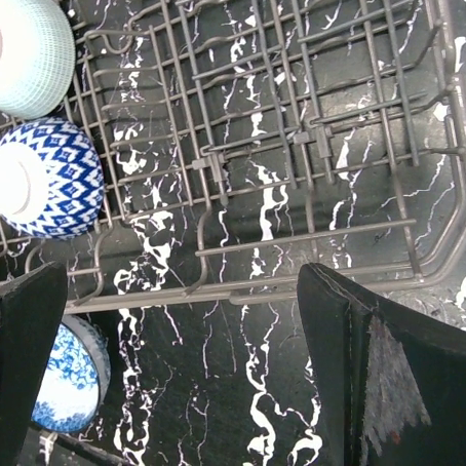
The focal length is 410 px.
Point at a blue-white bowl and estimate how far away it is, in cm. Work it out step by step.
Location: (42, 181)
Opposite edges: (25, 232), (69, 122)
Apparent size = sqrt((69 - 25)^2 + (232 - 122)^2) = 118 px
True size ≈ 10.3 cm
Depth = focal length * true size / apparent size = 410 * 10.3 / 118 = 35.8 cm
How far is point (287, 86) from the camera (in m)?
0.301
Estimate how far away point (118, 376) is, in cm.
41.4
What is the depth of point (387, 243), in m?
0.295
